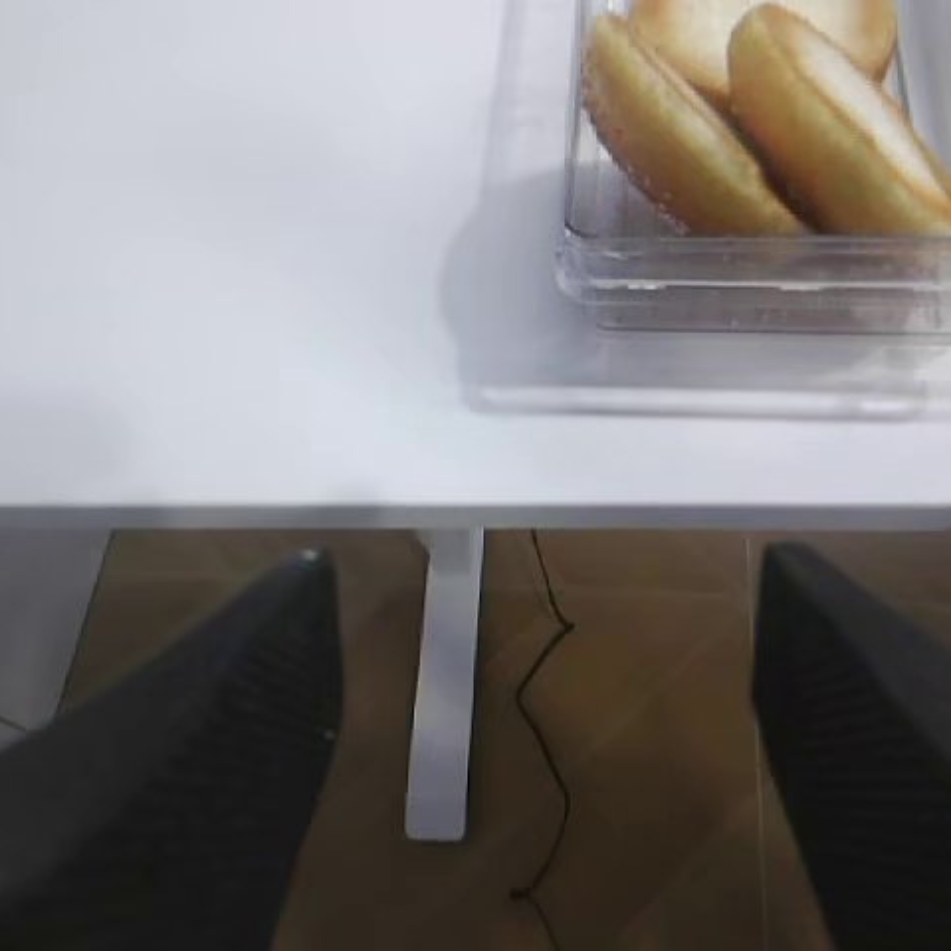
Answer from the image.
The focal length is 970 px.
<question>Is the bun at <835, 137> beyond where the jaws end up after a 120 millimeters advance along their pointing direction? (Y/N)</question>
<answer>Y</answer>
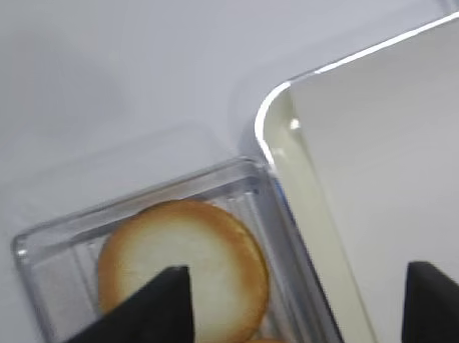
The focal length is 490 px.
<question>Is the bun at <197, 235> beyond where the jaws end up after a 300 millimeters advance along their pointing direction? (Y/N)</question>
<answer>N</answer>
